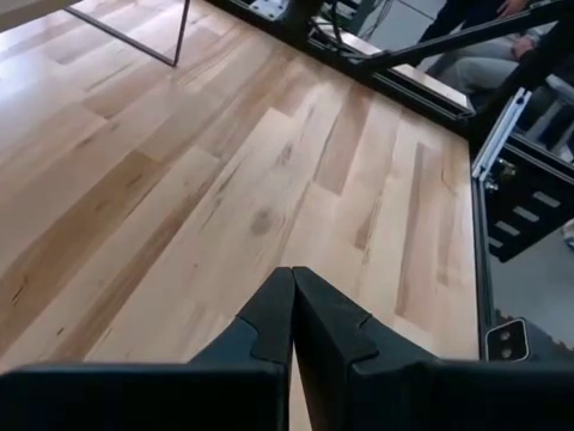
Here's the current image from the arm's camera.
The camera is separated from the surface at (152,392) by thirty-four millimetres.
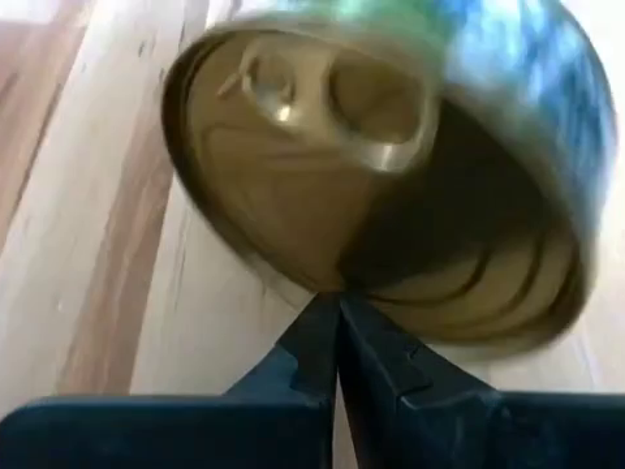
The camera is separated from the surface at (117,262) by one hundred twenty-one millimetres.
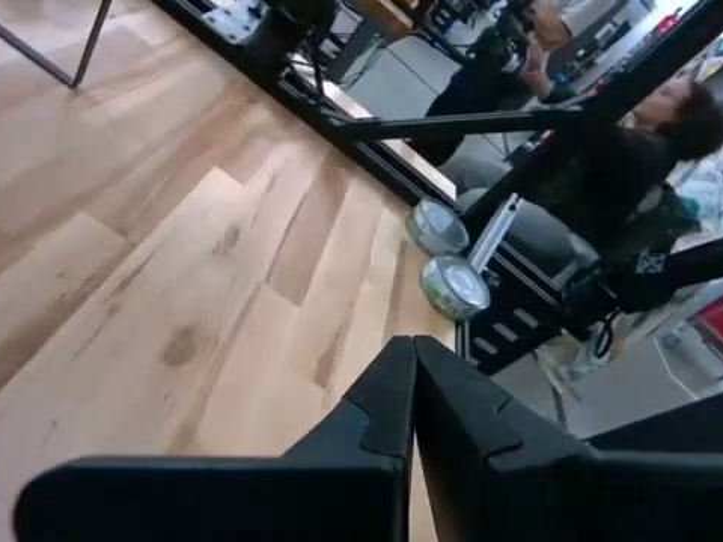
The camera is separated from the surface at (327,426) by sixty-five millimetres.
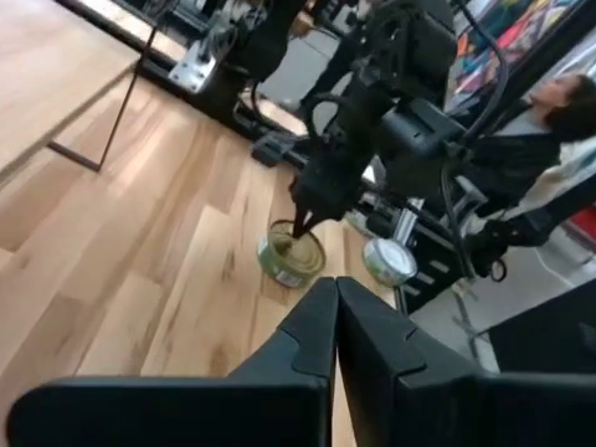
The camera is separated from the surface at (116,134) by five hundred five millimetres.
